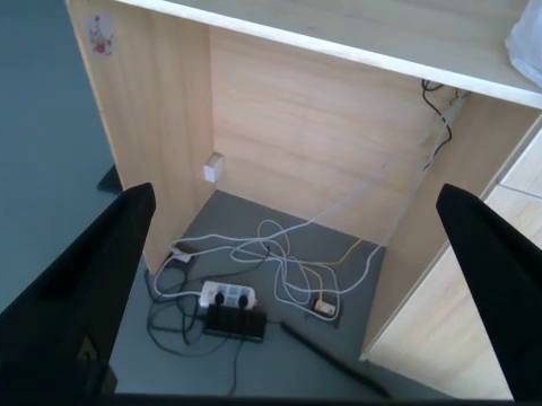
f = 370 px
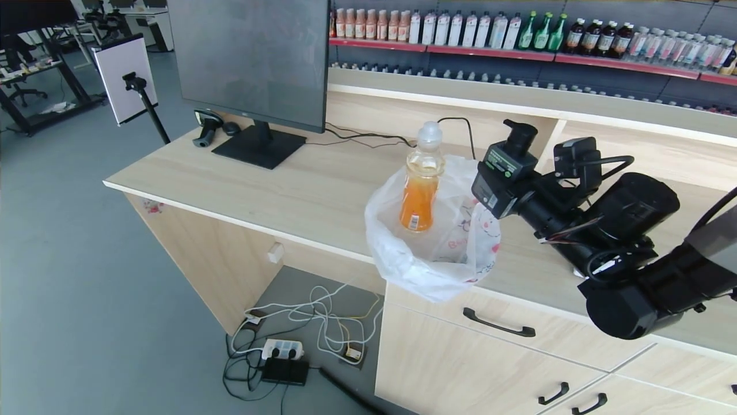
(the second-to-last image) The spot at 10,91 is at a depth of 184.1 cm.
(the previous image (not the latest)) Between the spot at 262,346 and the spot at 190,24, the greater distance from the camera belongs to the spot at 262,346.
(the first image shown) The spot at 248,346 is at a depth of 113.6 cm.
